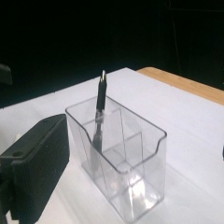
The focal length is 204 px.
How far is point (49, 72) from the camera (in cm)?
102.9
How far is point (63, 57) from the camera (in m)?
1.06
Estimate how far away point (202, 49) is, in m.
1.53
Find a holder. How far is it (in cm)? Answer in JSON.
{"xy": [123, 154], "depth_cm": 23.7}
